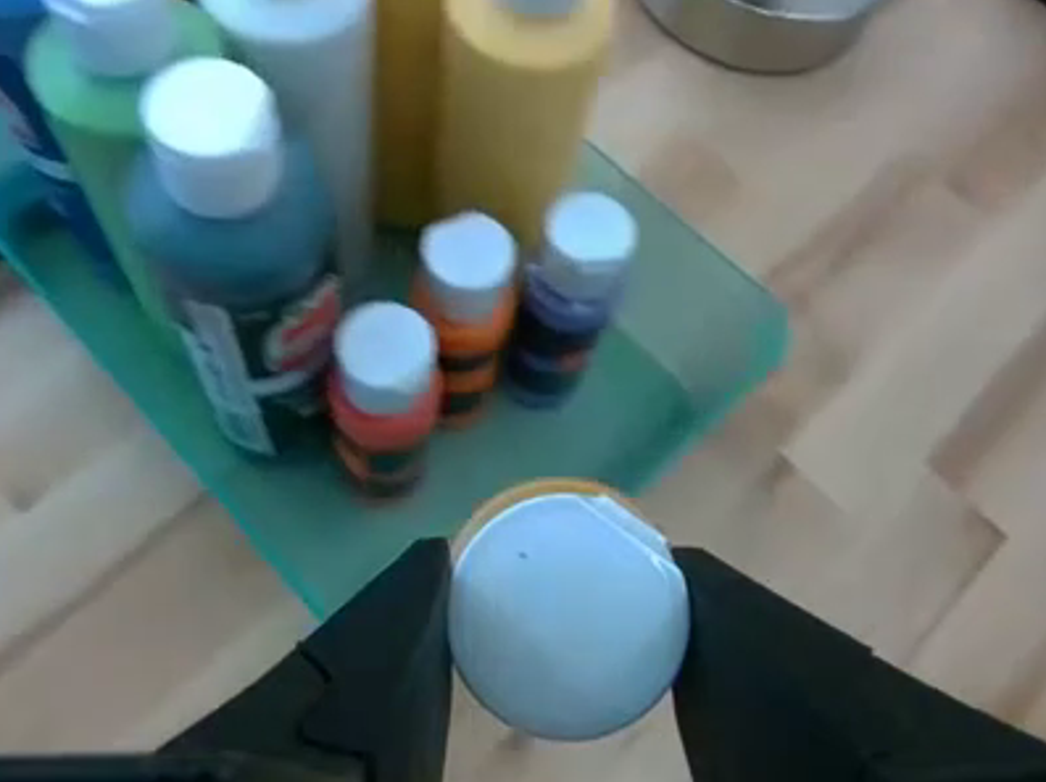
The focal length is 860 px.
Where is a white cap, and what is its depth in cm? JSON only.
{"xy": [212, 106], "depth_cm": 18.0}
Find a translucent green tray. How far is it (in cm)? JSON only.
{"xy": [696, 343], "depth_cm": 36.1}
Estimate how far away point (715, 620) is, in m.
0.085
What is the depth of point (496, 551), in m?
0.095
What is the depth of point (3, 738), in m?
0.279
